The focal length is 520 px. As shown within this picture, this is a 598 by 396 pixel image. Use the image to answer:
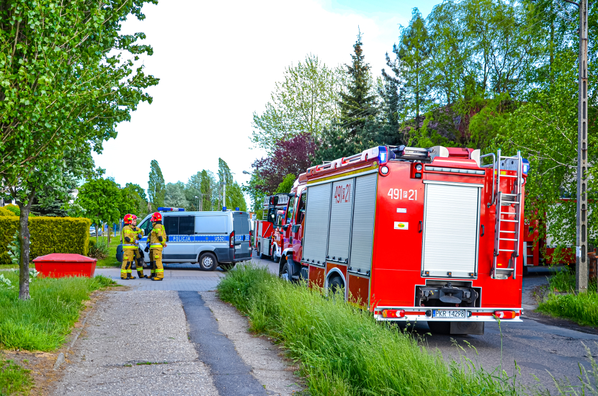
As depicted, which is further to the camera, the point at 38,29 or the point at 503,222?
the point at 503,222

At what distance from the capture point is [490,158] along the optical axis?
2136cm

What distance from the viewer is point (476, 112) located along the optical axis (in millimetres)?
27234

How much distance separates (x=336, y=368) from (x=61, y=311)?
15.9ft

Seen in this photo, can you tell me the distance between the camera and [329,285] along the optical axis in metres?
9.58

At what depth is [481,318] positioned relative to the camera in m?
7.83

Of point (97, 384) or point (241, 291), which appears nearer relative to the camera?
point (97, 384)

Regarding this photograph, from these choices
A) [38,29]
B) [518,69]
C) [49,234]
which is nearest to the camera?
[38,29]

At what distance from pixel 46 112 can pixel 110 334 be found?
147 inches

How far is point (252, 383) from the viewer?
17.7 feet

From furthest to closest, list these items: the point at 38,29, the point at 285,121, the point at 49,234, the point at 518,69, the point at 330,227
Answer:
the point at 285,121
the point at 518,69
the point at 49,234
the point at 330,227
the point at 38,29

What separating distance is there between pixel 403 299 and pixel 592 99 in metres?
10.5

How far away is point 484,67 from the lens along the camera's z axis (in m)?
27.3

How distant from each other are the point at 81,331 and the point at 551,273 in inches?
769

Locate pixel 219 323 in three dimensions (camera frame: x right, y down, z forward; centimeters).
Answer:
(-134, 211, 868)

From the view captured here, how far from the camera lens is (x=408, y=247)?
769cm

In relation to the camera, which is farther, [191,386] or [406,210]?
[406,210]

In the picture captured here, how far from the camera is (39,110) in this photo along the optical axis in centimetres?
505

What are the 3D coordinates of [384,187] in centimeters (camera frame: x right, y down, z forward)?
(127, -16, 770)

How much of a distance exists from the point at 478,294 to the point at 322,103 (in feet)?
110

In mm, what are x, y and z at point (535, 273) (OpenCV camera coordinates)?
(9977, 3166, 21828)

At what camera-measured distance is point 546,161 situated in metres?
14.3

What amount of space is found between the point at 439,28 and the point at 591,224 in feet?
59.8
